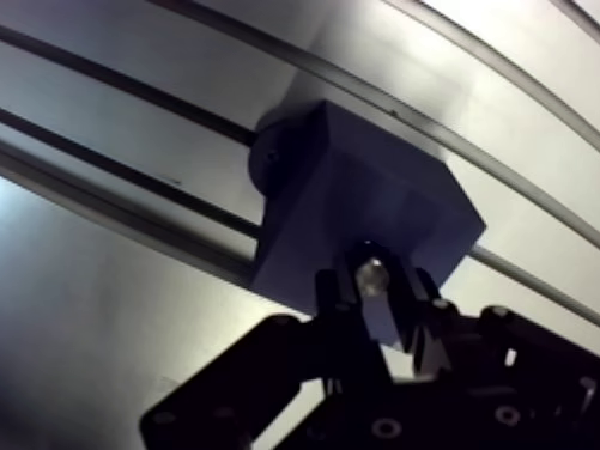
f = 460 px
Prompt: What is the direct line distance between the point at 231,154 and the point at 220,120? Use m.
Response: 0.020 m.

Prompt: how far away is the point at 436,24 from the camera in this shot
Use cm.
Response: 20.8 cm.

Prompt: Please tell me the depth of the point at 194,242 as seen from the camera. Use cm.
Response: 27.1 cm.

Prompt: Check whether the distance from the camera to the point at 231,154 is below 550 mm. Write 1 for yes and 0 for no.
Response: 1

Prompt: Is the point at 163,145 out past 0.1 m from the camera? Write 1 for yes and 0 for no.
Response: 1

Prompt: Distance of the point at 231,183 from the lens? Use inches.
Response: 9.8 in.

